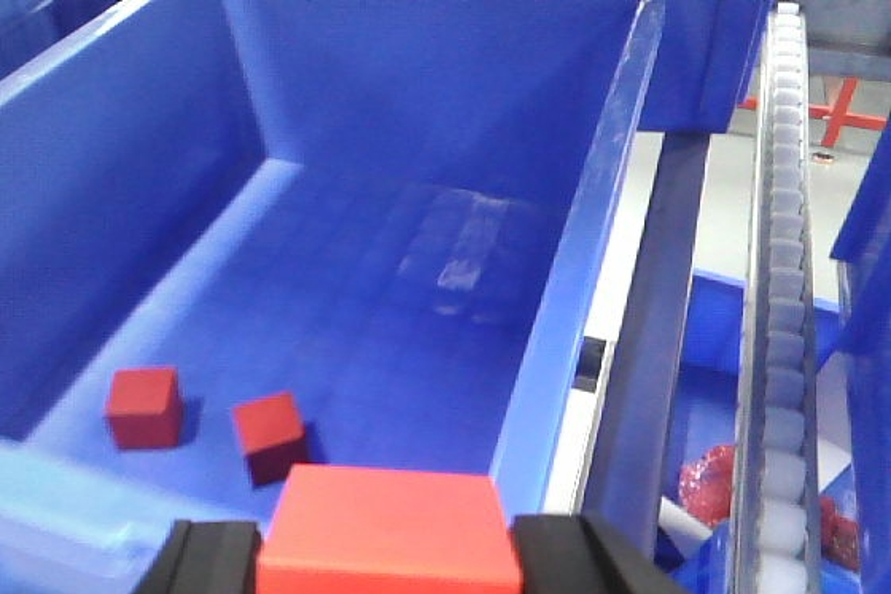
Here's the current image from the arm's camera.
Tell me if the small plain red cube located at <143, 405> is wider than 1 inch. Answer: Yes
